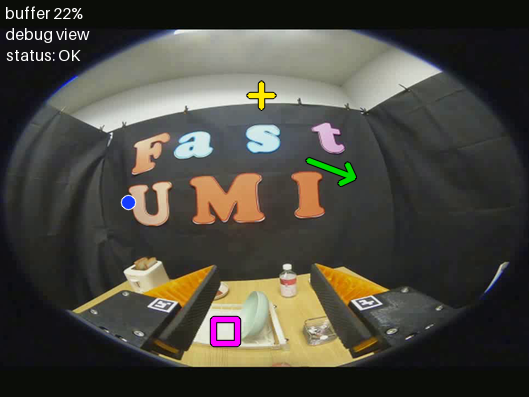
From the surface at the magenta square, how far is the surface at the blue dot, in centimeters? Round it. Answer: 89 cm
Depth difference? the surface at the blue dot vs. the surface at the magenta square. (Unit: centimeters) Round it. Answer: 43 cm
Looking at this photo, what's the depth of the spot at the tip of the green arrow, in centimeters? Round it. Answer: 90 cm
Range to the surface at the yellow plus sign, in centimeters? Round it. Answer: 109 cm
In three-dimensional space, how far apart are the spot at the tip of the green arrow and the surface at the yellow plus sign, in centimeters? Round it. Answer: 88 cm
